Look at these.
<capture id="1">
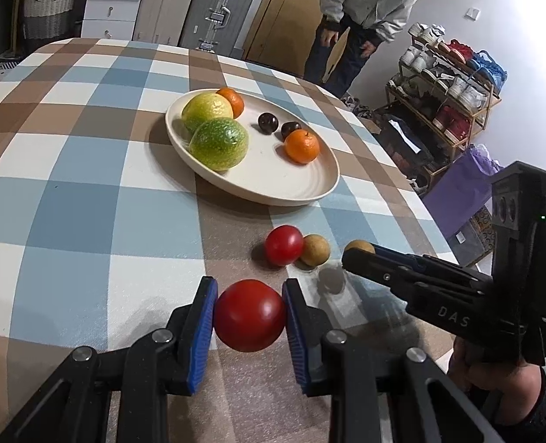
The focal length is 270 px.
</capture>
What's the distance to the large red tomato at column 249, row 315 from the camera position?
Approximately 11 cm
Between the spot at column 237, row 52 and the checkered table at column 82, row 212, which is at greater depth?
The spot at column 237, row 52
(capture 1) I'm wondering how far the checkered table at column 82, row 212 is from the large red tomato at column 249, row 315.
Approximately 19 cm
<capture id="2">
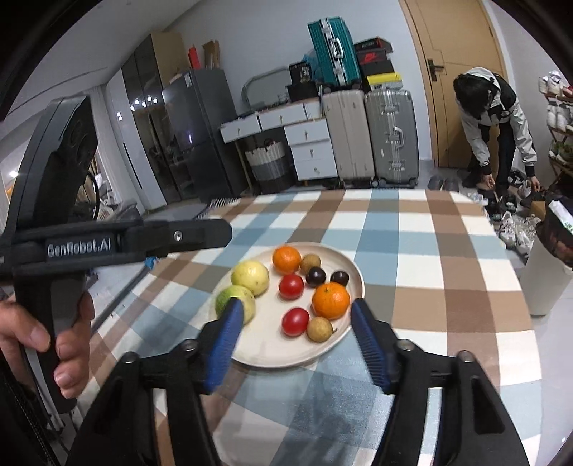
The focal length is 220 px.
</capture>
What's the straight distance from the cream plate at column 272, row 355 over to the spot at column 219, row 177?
Approximately 279 cm
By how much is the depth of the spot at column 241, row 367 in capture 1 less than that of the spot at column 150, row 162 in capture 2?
296 cm
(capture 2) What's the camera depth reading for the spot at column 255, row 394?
Approximately 20 cm
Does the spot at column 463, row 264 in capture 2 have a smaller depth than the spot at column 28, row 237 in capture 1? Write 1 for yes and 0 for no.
0
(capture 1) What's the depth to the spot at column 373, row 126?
Approximately 192 cm
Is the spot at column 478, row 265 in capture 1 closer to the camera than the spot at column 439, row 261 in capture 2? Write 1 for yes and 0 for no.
0
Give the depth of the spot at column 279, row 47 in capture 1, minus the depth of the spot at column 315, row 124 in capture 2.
71 cm
